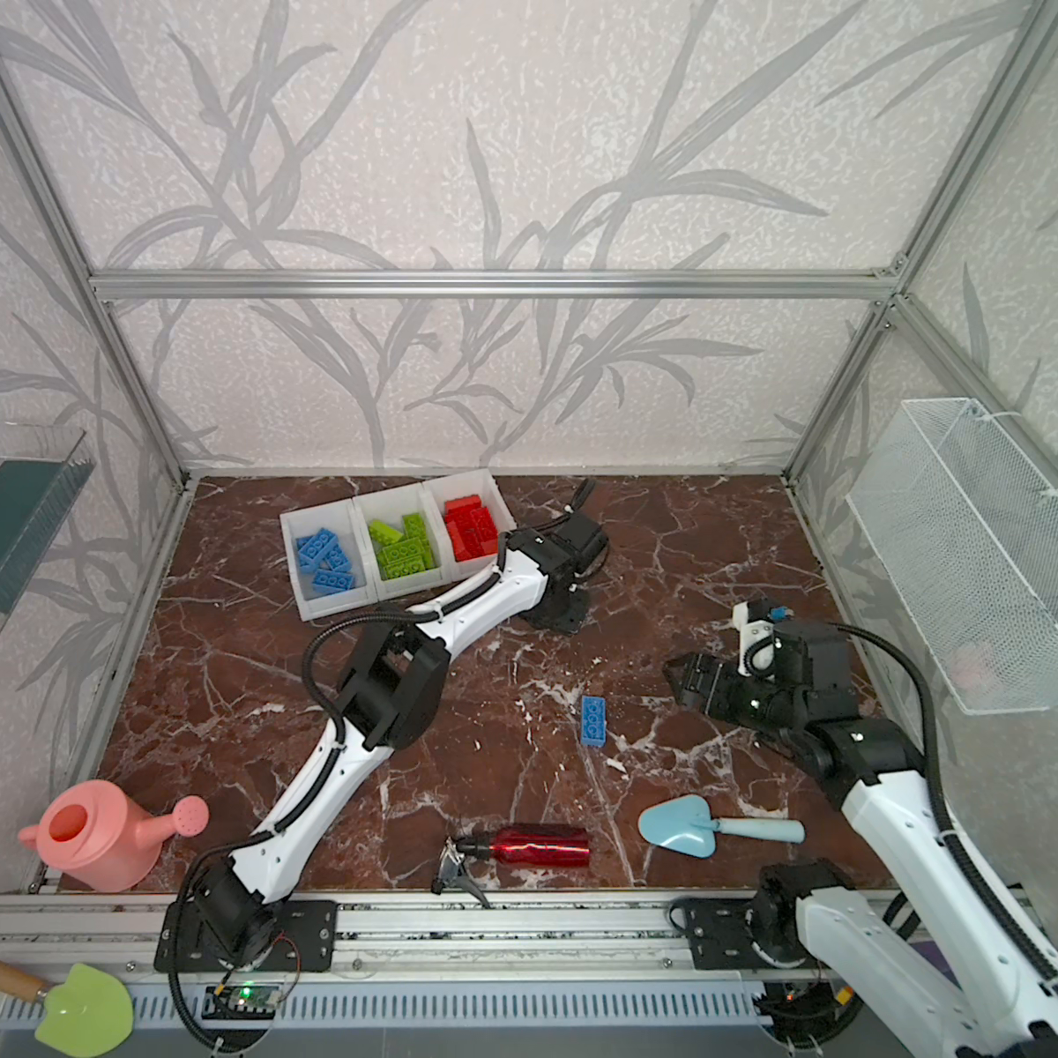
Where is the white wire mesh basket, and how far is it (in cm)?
(991, 601), 80.2 cm
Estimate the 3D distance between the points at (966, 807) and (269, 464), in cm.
122.8
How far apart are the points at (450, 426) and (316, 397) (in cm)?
24.3
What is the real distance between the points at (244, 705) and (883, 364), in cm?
111.8
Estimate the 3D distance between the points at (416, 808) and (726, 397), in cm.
85.7
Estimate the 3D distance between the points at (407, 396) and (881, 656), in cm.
89.0
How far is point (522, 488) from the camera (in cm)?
120.9
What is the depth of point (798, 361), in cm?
109.6
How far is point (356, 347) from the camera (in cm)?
106.8
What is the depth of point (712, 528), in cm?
115.5
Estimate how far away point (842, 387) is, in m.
1.09
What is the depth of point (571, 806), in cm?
84.8
